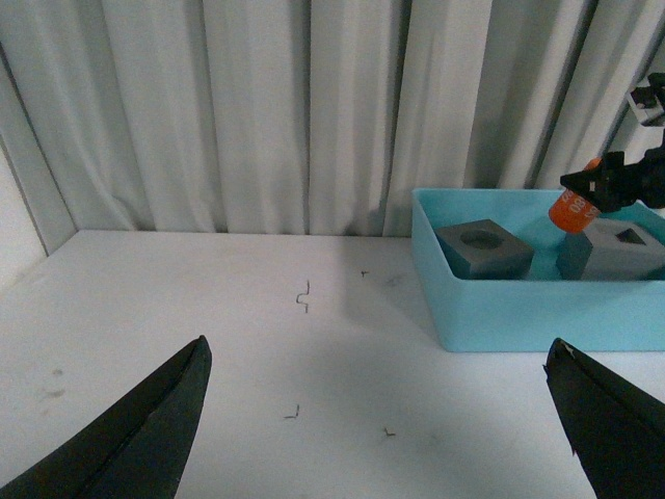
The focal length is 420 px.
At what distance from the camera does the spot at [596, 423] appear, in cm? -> About 8.3 centimetres.
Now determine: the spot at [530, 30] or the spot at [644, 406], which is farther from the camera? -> The spot at [530, 30].
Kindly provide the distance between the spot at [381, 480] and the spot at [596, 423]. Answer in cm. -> About 30.0 centimetres.
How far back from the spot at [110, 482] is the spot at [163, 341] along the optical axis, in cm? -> About 41.5 centimetres.
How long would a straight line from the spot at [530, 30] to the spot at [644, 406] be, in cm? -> About 57.8 centimetres.
